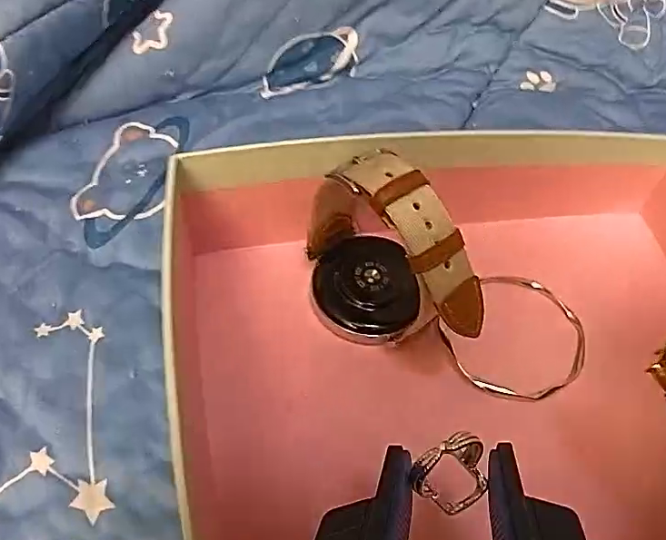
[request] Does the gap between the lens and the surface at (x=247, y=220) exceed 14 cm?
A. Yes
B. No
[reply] A
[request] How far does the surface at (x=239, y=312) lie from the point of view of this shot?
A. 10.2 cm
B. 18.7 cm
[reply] B
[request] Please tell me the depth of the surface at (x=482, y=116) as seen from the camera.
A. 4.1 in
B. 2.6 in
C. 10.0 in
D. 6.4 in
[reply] C
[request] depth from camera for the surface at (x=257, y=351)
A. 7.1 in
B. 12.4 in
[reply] A
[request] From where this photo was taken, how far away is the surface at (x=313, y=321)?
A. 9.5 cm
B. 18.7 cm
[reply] B
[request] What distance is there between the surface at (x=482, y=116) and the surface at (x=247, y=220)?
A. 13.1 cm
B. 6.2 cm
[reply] A
